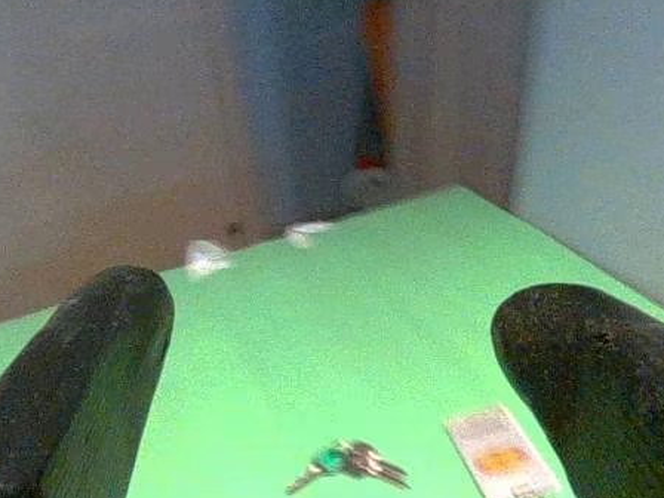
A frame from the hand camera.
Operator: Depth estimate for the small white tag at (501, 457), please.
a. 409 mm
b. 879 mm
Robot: a
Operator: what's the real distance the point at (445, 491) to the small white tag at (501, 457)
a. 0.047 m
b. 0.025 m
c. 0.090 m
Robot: a
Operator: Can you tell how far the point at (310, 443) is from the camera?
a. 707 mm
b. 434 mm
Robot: b
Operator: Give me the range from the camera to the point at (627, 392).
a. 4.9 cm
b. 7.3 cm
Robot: b
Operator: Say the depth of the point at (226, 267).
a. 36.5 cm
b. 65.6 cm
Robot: b
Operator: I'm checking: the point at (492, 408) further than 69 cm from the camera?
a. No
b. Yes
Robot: a
